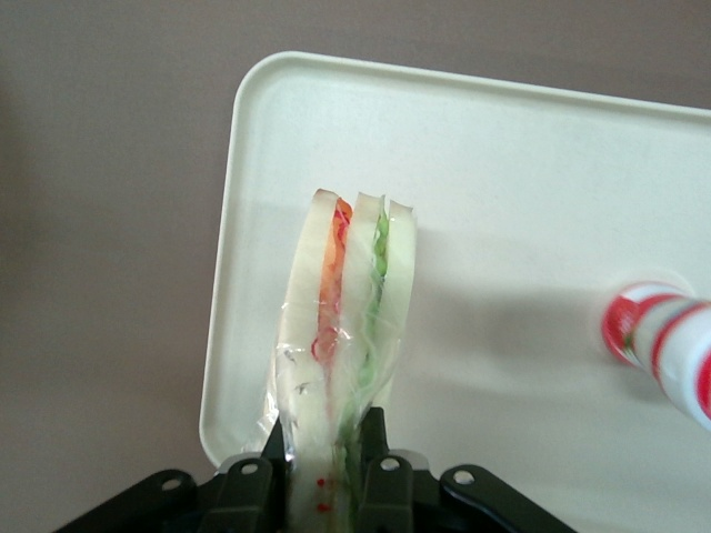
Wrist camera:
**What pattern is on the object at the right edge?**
It has red and white bands.

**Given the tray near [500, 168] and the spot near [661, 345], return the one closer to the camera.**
the spot near [661, 345]

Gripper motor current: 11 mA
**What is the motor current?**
11 mA

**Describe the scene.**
A black gripper reaches in from the bottom, with a wrapped sandwich between its jaws. Behind it is a pale tray with rounded corners on a plain grey-brown surface. A red and white rounded object is at the right edge.

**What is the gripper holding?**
It has a sandwich in clear wrapping between its black jaws.

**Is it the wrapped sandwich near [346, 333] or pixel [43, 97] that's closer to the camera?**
the wrapped sandwich near [346, 333]

